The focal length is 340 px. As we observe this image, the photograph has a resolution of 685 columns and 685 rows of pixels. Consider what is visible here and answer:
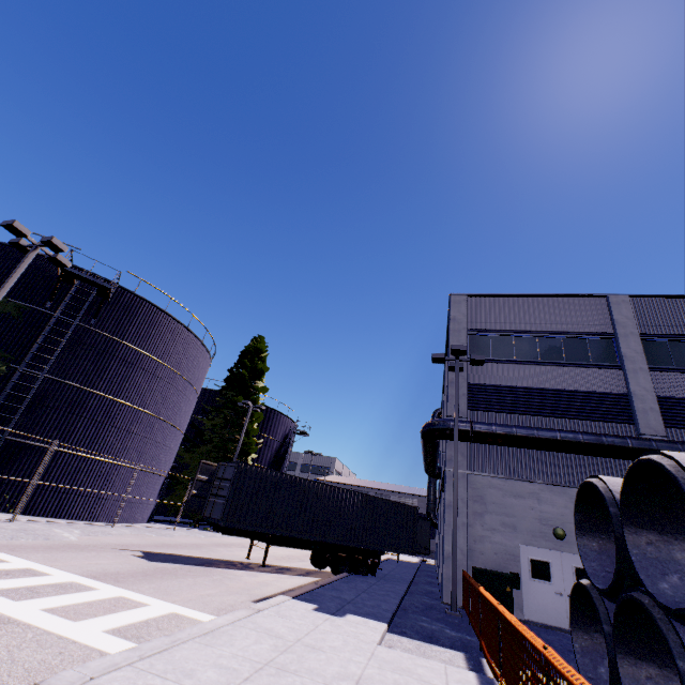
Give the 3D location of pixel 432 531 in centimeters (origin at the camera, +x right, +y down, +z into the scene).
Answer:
(1453, 3035, 5503)

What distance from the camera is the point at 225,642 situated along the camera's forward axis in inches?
209

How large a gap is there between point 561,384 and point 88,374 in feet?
80.0

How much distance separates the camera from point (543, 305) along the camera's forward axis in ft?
62.4

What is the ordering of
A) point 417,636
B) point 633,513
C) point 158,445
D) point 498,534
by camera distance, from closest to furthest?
point 633,513, point 417,636, point 498,534, point 158,445

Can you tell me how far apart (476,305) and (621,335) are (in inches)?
274

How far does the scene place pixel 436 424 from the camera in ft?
52.1

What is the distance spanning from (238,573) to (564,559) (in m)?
12.7

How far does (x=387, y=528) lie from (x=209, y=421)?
67.6 feet

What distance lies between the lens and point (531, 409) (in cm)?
1648

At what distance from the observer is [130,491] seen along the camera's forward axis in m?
20.0

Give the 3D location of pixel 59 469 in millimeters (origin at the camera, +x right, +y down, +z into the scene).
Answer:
(-13858, 6209, 16766)

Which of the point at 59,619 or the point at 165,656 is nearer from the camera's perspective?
the point at 165,656

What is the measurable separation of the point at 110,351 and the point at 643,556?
74.9ft

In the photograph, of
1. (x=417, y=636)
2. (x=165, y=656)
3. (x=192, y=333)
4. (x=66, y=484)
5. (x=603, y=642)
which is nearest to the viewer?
(x=165, y=656)

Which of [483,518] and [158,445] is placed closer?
[483,518]

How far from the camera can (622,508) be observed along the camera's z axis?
548cm

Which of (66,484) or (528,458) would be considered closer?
(528,458)

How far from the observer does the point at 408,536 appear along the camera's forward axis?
60.6ft

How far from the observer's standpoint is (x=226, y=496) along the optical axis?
13828 mm

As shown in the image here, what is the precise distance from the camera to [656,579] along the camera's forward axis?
4.87m

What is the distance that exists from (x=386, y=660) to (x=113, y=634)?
4.53 m

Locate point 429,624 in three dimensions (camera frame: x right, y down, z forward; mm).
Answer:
(2477, 8009, 9727)
